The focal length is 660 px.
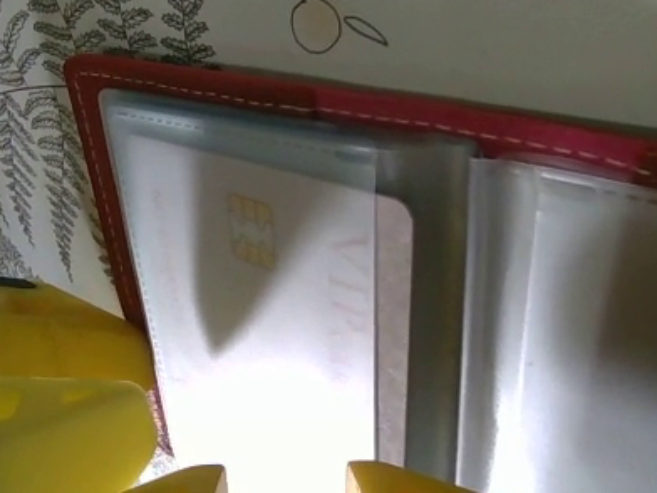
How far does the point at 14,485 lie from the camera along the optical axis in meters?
0.099

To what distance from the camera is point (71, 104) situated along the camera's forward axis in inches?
5.23

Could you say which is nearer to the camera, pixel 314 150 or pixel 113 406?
pixel 314 150

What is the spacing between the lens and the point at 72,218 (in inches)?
6.20

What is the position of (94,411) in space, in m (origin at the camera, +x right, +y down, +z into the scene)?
(-0.041, 0.029, 0.113)

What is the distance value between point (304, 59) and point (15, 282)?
0.103 m

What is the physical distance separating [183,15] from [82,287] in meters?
0.092

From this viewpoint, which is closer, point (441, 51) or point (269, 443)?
point (441, 51)

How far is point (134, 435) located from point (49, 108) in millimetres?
75

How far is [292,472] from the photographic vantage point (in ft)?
0.390

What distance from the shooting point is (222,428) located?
129mm

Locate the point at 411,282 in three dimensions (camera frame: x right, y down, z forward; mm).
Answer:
(10, 5, 83)

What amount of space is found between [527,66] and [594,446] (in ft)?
0.157

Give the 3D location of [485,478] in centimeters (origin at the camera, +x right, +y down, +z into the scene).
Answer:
(2.3, 3.4, 9.7)

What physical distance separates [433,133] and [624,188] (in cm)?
2.3

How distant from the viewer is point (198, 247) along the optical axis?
109 millimetres

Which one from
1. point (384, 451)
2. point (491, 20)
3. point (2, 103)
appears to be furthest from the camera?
point (2, 103)

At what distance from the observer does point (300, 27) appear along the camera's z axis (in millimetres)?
92

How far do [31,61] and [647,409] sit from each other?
13.3 centimetres

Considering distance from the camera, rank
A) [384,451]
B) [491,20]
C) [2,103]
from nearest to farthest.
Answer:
[491,20], [384,451], [2,103]

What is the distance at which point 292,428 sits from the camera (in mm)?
113

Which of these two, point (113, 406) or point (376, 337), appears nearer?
point (376, 337)

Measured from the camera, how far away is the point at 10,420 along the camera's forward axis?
0.104 m
